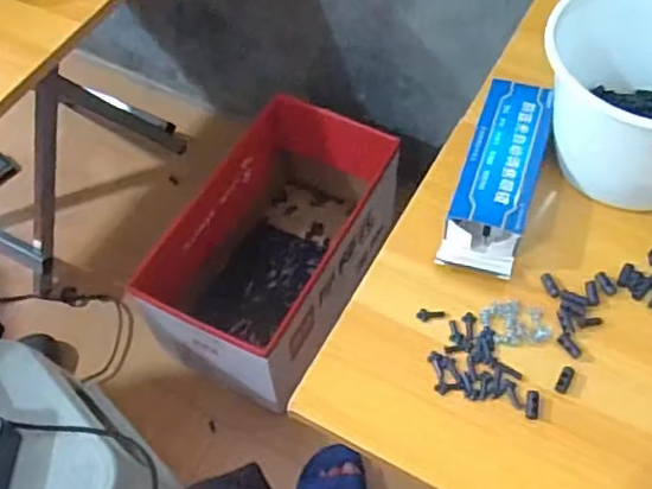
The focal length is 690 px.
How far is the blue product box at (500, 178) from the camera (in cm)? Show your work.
Edge pixels: (523, 83), (473, 269)
Actual span ≈ 15.3 cm
Span in pixels = √((523 − 473)² + (269 − 83)²) = 193 px
Distance = focal length × actual span ÷ span in pixels = 690 × 15.3 ÷ 193 = 54.7 cm
